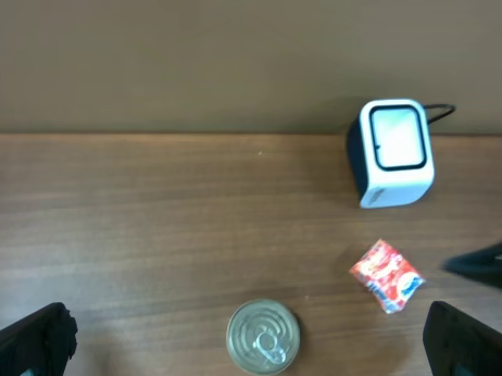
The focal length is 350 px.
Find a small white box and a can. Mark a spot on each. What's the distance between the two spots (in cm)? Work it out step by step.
Small white box: pixel (387, 145), depth ≈ 43.3 cm
Can: pixel (262, 327), depth ≈ 36.7 cm
Difference in the image plane ≈ 25.4 cm
Depth difference = 43.3 − 36.7 = 6.6 cm
Total distance = √(difference in the image plane² + depth difference²) = √(25.4² + 6.6²) = 26.2 cm
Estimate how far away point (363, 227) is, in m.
0.464
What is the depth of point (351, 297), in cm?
42.2
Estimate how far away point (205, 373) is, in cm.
37.2
